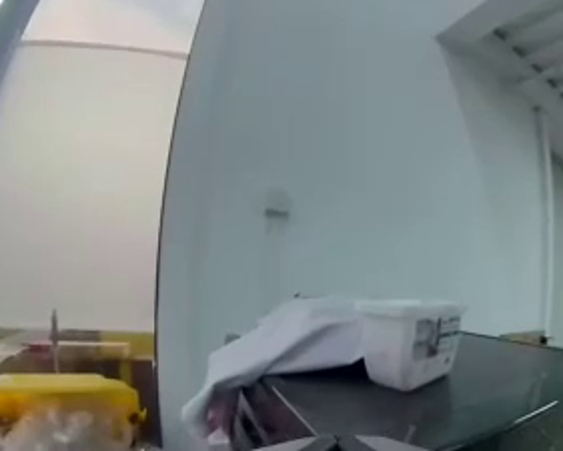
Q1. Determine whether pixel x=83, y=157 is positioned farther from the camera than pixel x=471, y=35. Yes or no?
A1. No.

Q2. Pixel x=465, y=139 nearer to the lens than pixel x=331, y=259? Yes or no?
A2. No.

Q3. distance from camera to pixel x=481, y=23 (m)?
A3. 1.34 m.

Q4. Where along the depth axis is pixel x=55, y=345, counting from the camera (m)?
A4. 0.86 m.

